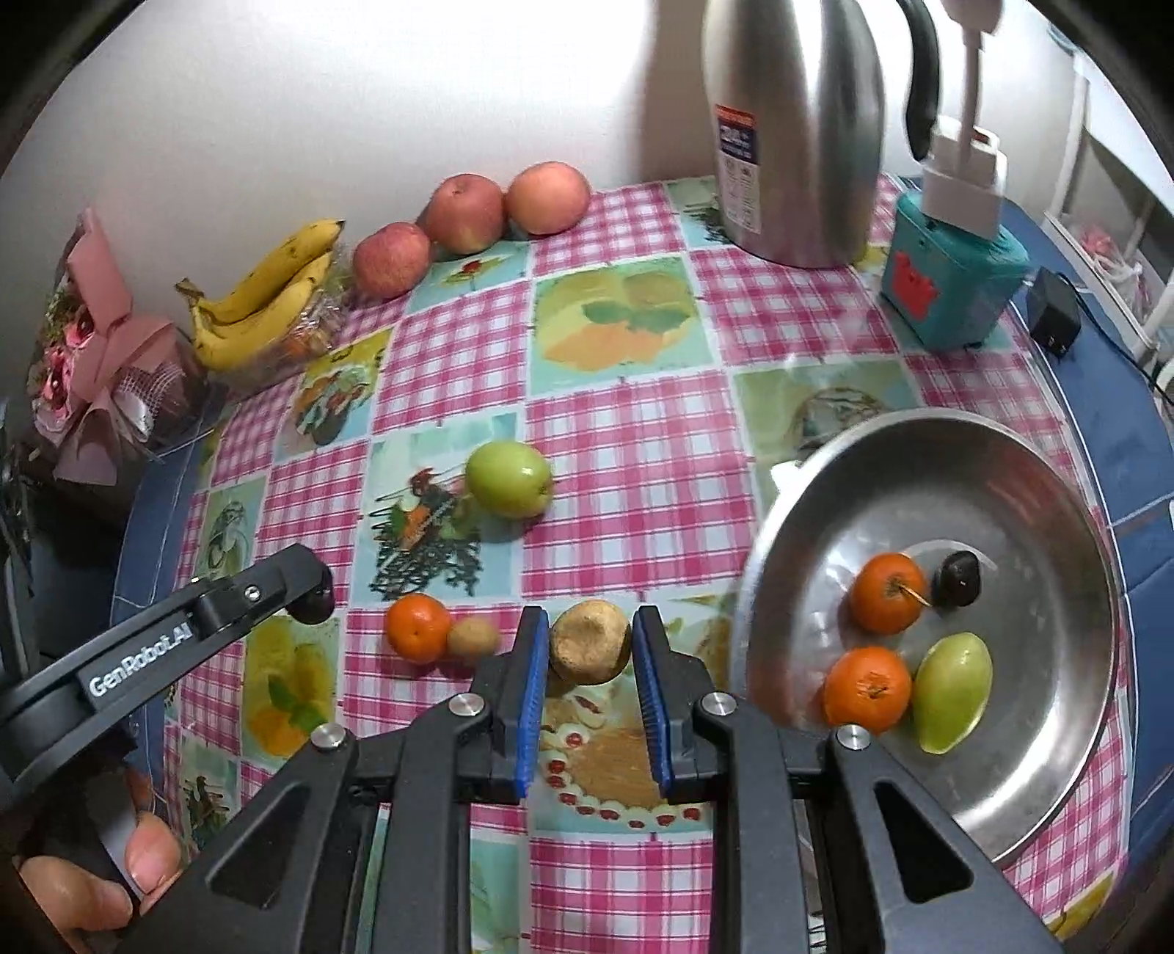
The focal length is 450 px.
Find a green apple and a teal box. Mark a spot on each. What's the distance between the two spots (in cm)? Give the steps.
Green apple: pixel (507, 475), depth ≈ 21.4 cm
Teal box: pixel (935, 276), depth ≈ 17.2 cm
Gap in the image plane ≈ 26.3 cm
Depth gap = 21.4 − 17.2 = 4.2 cm
Total distance = √(gap in the image plane² + depth gap²) = √(26.3² + 4.2²) = 26.6 cm
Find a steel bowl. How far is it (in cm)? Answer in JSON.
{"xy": [927, 485], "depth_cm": 18.4}
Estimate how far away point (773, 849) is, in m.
0.042
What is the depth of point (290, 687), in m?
0.238
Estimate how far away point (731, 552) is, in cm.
20.6
